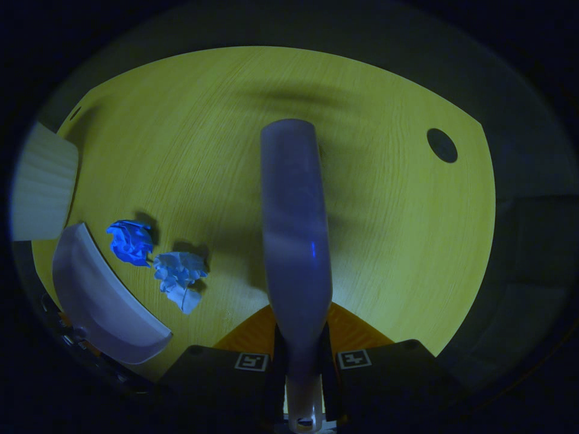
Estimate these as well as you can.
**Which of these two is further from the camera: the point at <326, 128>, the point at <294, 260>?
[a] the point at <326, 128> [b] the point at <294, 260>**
a

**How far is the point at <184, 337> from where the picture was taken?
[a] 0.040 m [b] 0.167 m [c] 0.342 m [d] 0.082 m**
b

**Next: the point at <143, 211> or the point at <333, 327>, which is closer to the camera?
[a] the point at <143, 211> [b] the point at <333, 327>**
b

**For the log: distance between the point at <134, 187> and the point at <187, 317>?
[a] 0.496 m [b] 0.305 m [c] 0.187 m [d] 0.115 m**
c

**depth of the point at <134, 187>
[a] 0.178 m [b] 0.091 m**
a

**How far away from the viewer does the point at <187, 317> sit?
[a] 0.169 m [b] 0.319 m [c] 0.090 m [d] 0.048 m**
a

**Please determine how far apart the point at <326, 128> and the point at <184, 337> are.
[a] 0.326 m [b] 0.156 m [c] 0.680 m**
a

